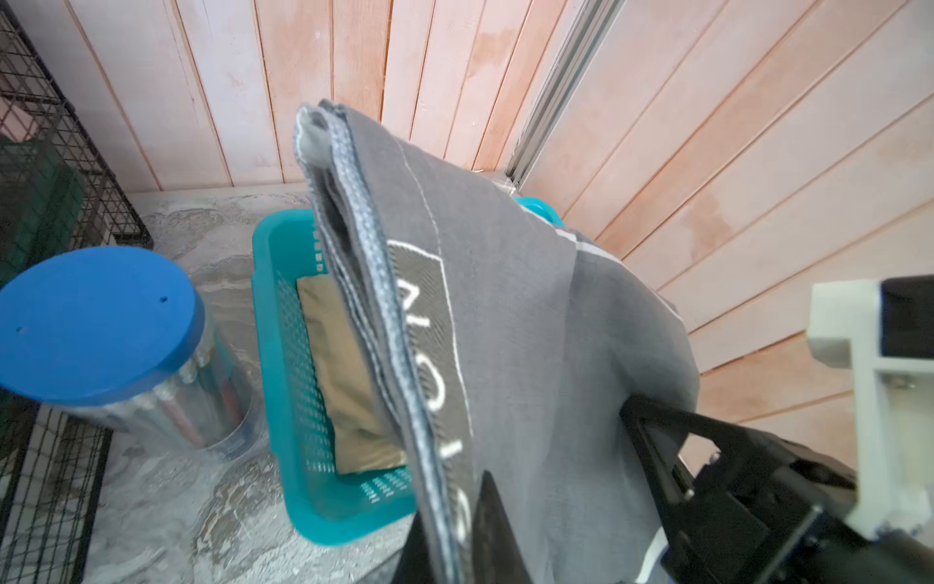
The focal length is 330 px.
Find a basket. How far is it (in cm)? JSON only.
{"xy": [276, 324], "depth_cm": 25.3}
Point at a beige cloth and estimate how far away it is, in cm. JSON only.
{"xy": [349, 385], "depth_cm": 33.0}
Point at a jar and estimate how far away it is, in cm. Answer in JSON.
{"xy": [96, 319], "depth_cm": 13.8}
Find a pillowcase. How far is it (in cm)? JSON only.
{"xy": [531, 329], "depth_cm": 17.5}
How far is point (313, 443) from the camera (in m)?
0.258
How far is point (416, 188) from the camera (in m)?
0.104
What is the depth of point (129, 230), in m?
0.348
